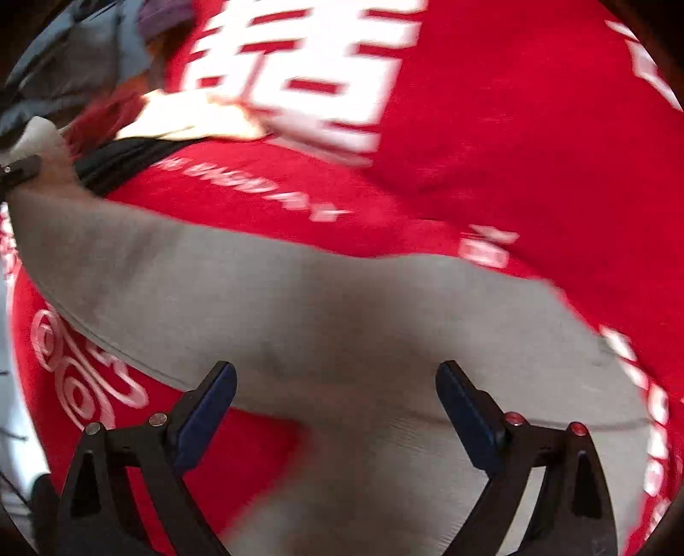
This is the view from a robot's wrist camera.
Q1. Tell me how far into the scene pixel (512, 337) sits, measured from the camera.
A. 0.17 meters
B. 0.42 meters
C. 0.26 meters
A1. A

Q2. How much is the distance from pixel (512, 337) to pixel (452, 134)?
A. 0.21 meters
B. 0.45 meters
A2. A

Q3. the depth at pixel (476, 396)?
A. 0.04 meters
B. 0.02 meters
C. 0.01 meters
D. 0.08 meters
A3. D

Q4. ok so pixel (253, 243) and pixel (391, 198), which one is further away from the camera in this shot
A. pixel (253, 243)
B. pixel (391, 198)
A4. B

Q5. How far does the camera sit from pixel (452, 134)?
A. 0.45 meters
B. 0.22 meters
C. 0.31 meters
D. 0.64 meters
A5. B

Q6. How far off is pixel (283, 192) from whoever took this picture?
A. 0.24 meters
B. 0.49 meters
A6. A

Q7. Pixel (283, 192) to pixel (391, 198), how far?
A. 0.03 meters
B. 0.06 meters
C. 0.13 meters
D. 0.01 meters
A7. C

